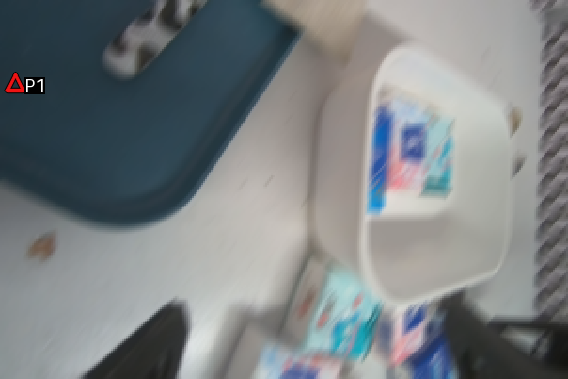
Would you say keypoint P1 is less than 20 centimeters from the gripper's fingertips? Yep.
